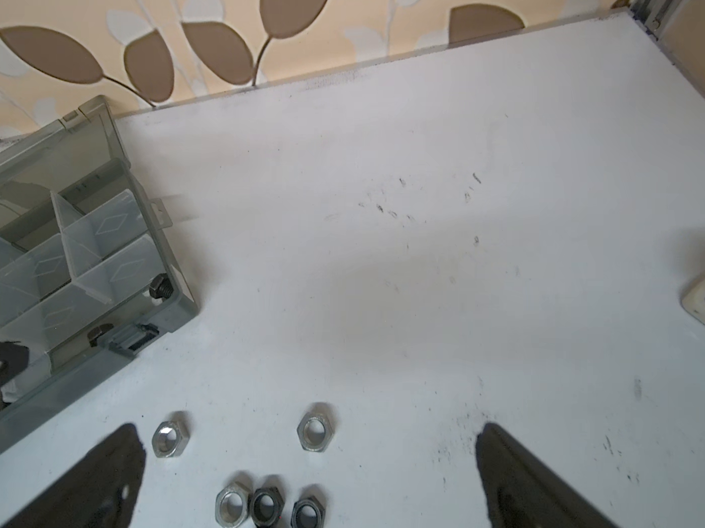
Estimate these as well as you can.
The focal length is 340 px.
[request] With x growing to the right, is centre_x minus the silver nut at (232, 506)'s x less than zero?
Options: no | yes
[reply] no
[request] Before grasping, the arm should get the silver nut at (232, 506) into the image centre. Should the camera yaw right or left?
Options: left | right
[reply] left
